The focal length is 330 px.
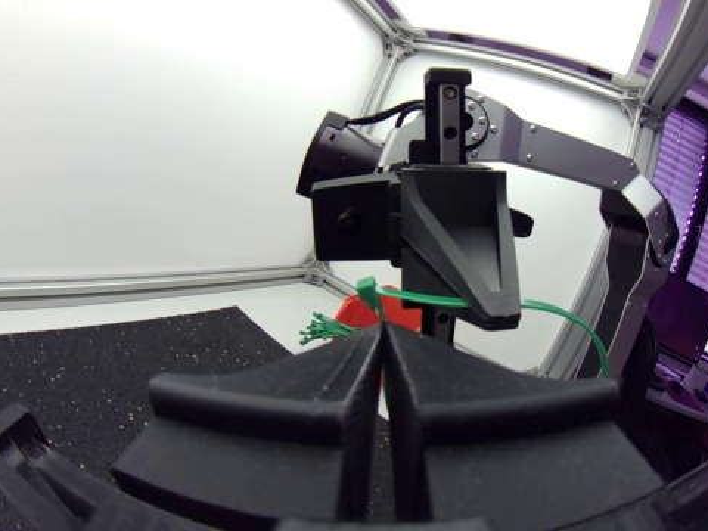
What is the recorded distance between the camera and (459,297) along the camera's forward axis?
10.4 cm

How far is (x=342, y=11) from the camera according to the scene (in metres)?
0.652

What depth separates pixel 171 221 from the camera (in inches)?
23.49

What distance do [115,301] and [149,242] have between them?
0.137 metres

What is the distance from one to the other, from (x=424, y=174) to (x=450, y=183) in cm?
1.2

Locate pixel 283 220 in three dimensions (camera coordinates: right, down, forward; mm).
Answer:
(-186, -116, 863)

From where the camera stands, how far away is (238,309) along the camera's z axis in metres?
0.652

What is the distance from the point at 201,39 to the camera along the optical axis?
45.2cm

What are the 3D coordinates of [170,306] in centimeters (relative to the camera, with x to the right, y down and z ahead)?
(-35.9, 8.4, 58.2)

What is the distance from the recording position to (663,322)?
1.165 meters

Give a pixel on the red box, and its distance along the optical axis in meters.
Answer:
(353, 311), 0.649 meters

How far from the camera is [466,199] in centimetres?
13.8

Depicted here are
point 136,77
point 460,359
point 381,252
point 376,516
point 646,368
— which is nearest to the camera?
point 460,359

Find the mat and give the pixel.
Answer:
(58, 354)

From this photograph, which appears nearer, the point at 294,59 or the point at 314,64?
the point at 294,59

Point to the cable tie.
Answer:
[432, 301]

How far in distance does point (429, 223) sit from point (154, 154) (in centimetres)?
57.3

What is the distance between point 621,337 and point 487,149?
9.59 inches

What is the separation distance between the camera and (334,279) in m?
0.971

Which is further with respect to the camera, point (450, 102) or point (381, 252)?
point (381, 252)
